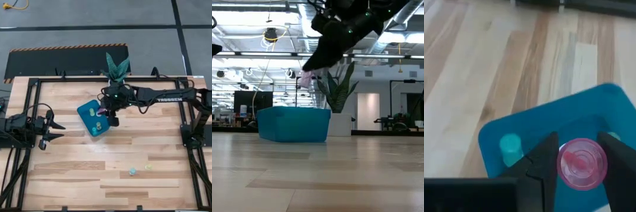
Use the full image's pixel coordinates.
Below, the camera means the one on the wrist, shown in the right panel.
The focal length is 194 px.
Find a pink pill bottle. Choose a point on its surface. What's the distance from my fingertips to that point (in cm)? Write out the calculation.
Where the fingertips would meet: pixel (578, 138), depth: about 10.9 cm
Pink pill bottle: pixel (581, 163), depth: about 8.2 cm
Ahead = object depth - fingertip depth = 8.2 - 10.9 = -2.7 cm
Right of the fingertips: about -0.1 cm
Down from the fingertips: about 0.6 cm
Distance = sqrt(ahead^2 + right^2 + down^2) = sqrt((-2.7)^2 + (-0.1)^2 + 0.6^2) = 2.8 cm
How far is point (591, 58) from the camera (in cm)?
36.3
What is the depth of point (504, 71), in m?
0.329
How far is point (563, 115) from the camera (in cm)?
26.5
